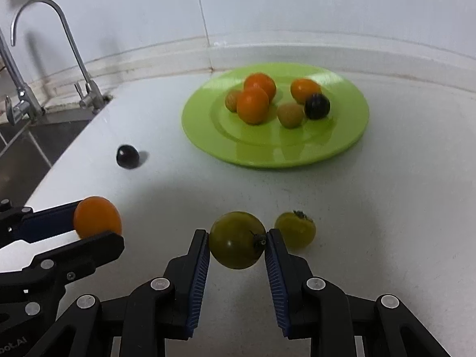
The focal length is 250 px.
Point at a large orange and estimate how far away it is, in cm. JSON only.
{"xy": [252, 108], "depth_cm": 25.8}
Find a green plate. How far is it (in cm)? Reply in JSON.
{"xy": [216, 130], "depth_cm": 27.2}
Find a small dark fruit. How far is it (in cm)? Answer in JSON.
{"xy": [318, 106], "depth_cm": 25.7}
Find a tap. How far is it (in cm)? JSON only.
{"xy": [94, 98], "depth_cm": 40.9}
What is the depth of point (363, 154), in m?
0.231
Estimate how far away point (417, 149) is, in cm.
22.3
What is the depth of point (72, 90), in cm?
51.3
